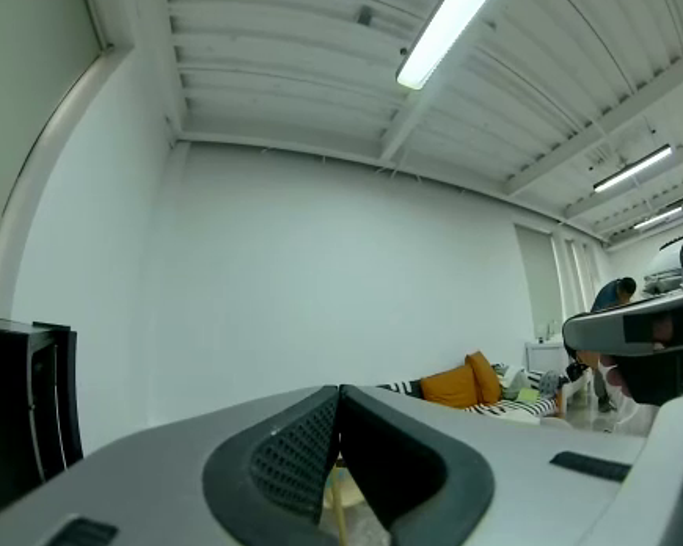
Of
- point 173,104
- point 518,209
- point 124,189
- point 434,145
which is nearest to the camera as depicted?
point 124,189

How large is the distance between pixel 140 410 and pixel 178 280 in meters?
1.054

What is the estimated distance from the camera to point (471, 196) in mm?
2820

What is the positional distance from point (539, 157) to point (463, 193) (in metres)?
1.083

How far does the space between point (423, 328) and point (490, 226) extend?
1.764 m

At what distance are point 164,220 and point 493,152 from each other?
134.89 inches

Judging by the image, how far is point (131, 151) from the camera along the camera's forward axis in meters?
1.153

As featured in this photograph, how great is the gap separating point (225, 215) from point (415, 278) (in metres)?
1.831

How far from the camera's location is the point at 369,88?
5.439 ft

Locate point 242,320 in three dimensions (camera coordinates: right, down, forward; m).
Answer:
(-0.761, 0.371, 1.726)

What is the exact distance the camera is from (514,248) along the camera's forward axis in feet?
9.370

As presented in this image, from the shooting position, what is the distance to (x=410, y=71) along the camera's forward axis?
1179 millimetres

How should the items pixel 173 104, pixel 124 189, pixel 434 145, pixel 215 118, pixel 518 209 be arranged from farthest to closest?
1. pixel 518 209
2. pixel 434 145
3. pixel 215 118
4. pixel 173 104
5. pixel 124 189

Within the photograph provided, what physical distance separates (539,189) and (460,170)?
1529mm

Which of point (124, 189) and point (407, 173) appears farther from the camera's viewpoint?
point (407, 173)

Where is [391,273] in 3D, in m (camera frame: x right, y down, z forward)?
(0.470, 0.007, 2.190)

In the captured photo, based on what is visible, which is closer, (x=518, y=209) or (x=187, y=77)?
(x=187, y=77)

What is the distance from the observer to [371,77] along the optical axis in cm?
155.5

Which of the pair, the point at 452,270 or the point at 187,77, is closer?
the point at 187,77

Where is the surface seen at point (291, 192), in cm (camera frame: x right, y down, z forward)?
(-46.1, -74.7, 208.8)

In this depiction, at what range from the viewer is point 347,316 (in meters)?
1.979

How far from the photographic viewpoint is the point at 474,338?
7.538ft

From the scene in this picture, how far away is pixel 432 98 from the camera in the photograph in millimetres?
1522
